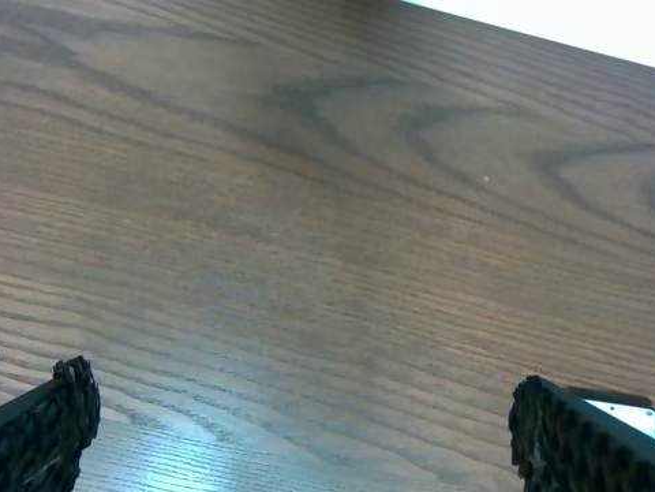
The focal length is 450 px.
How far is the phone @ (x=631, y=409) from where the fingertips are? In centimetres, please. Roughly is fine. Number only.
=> 34
